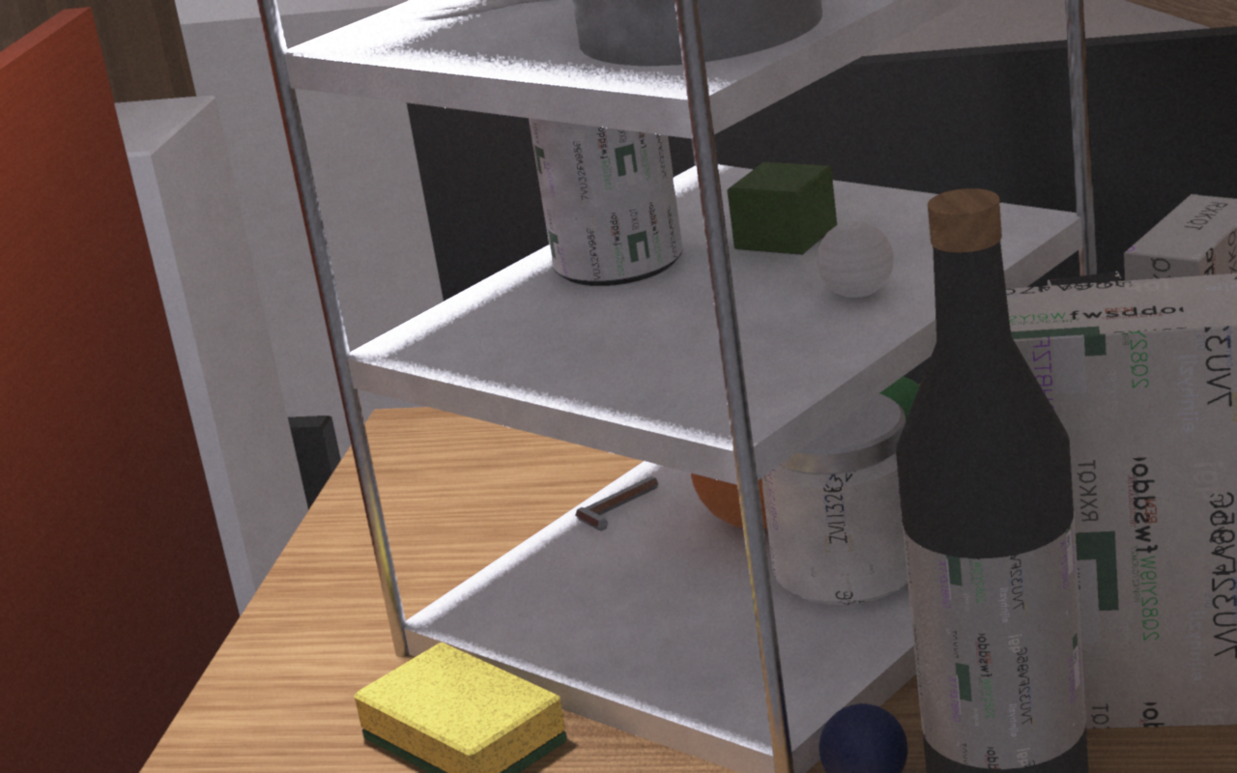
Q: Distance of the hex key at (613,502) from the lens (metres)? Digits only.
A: 1.31
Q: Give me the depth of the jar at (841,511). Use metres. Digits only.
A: 1.14
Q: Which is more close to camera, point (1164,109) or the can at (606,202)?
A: can at (606,202)
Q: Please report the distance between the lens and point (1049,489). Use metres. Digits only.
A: 0.93
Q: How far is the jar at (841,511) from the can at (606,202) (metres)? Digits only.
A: 0.21
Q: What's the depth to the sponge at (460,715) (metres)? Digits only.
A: 1.10
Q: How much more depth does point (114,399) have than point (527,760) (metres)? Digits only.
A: 0.36
